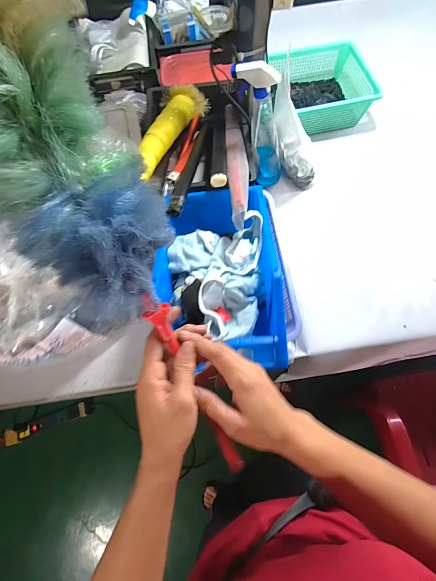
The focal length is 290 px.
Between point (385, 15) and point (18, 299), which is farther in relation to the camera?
point (385, 15)

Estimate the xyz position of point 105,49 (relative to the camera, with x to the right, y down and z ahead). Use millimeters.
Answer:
(-337, -723, 882)

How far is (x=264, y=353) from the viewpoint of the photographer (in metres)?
0.460

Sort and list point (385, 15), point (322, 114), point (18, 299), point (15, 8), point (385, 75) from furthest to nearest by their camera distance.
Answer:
point (385, 75), point (385, 15), point (322, 114), point (18, 299), point (15, 8)

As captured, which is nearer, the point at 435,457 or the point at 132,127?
the point at 132,127

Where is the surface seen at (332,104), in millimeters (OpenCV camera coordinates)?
(313, -510, 804)

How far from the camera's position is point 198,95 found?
0.788 meters

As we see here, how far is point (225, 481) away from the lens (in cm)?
115.7

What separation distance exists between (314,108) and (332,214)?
290 mm

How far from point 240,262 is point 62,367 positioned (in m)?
0.427

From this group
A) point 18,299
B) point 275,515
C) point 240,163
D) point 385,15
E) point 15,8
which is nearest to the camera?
point 15,8

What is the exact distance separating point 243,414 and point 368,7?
1573 millimetres

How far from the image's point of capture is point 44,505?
127.8 cm

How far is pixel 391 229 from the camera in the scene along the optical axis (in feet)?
2.661

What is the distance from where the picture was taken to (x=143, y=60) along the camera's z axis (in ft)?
2.773

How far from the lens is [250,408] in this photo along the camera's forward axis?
10.66 inches

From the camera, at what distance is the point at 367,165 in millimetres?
811

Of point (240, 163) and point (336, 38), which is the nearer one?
point (240, 163)

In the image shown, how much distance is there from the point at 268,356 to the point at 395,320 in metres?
0.350

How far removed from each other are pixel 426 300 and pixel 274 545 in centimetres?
56.2

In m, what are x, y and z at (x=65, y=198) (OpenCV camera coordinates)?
(-0.126, -0.076, 0.241)

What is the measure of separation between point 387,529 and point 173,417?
0.226m

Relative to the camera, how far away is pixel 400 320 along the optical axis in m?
0.629
